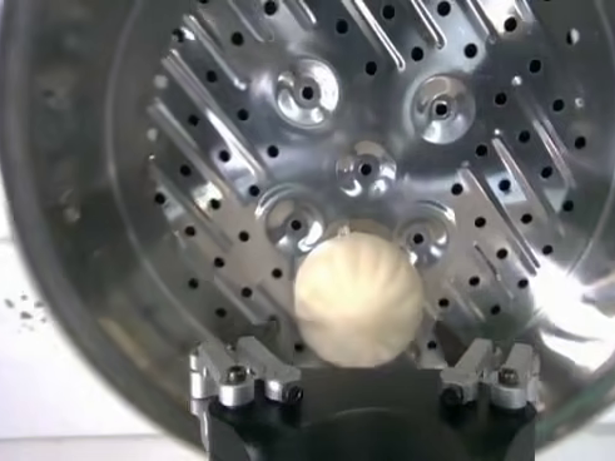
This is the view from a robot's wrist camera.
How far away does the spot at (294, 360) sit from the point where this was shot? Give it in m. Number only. 0.275
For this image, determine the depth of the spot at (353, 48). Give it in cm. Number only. 20.6
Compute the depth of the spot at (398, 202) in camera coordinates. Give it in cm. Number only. 22.5
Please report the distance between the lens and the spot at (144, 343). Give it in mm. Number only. 212
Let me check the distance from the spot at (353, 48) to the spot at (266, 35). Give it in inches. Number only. 1.8
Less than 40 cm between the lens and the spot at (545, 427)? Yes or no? yes
